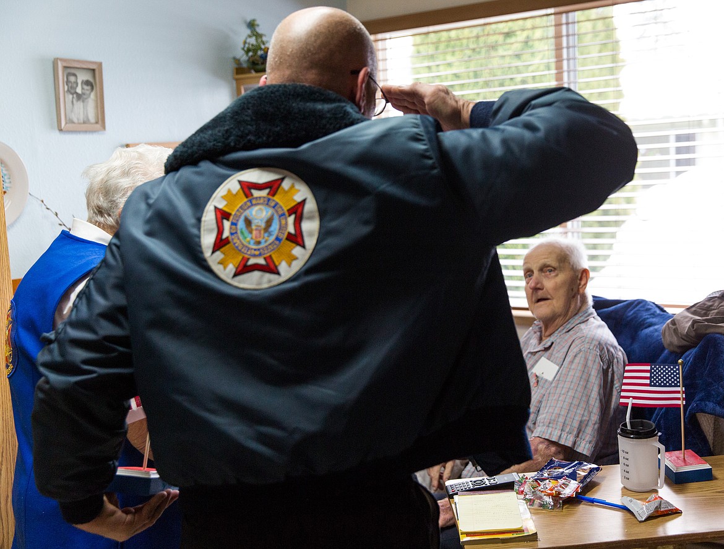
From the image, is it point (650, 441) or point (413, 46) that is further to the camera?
point (413, 46)

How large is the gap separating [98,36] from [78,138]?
50 cm

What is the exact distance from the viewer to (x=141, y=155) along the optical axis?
1.71m

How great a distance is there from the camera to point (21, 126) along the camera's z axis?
2.69 m

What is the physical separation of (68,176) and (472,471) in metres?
2.10

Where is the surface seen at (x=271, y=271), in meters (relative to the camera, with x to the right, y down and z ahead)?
(-0.11, 0.00, 0.82)

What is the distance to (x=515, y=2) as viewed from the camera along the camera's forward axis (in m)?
3.75

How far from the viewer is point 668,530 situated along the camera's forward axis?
1516 mm

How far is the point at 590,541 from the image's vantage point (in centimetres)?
149

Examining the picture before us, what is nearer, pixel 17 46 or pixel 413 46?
pixel 17 46

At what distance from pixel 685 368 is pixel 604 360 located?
28cm

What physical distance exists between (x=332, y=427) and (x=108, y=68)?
2766mm

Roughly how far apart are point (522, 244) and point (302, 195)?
336 cm

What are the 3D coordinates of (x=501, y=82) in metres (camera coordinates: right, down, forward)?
(0.83, -1.15, 3.96)

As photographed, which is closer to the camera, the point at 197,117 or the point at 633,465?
the point at 633,465

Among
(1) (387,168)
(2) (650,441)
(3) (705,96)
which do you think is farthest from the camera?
(3) (705,96)

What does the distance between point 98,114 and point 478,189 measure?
265 centimetres

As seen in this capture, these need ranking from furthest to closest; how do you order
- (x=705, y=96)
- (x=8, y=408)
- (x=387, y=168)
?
(x=705, y=96)
(x=8, y=408)
(x=387, y=168)

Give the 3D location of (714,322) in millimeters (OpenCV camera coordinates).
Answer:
(1263, 173, 2377)

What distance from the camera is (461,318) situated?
2.73 ft

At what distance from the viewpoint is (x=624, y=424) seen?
1.79m

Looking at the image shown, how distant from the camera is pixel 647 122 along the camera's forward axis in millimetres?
3570

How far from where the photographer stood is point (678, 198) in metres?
3.49
